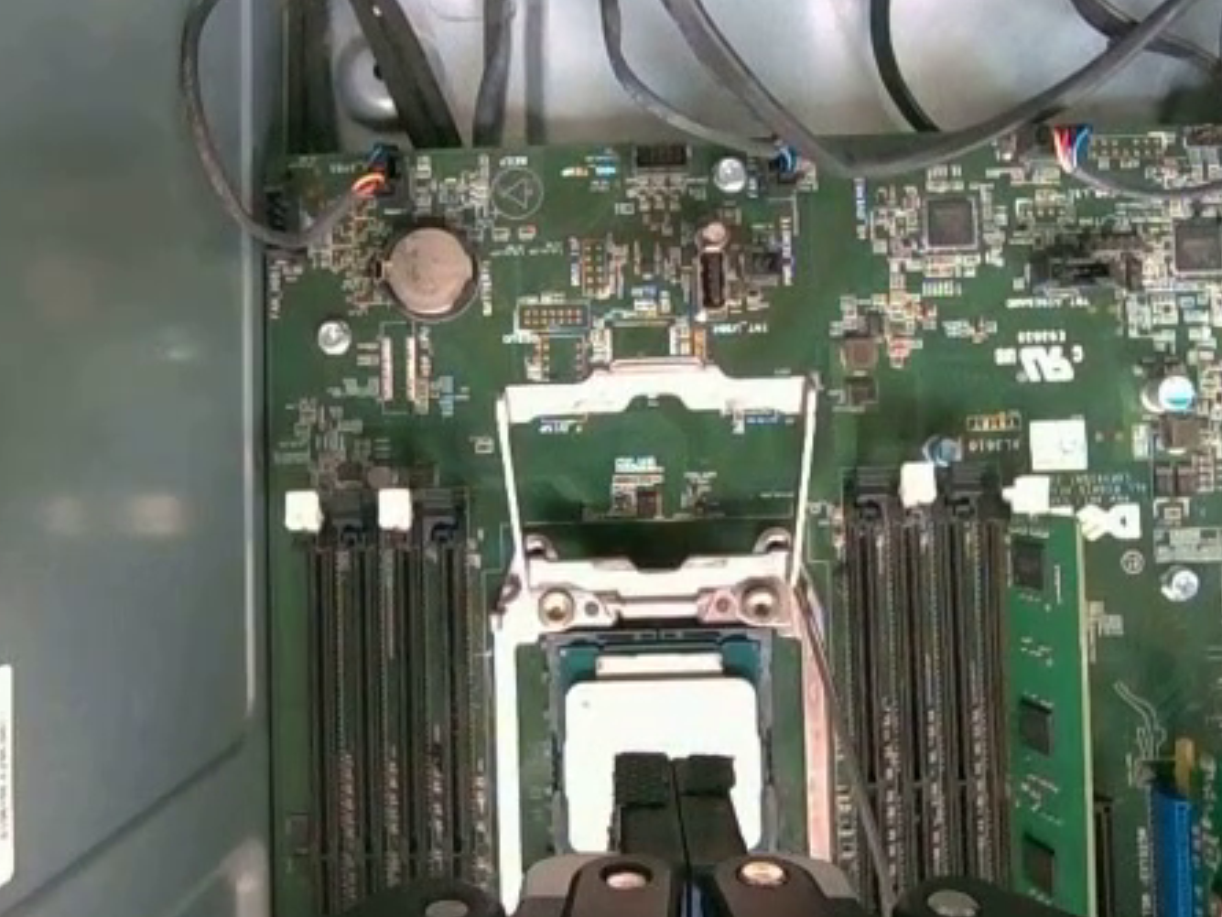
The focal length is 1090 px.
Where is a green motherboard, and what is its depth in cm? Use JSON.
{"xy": [1083, 468], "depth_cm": 25.2}
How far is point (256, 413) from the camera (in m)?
0.252
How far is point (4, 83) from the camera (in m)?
0.157
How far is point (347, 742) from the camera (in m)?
0.251
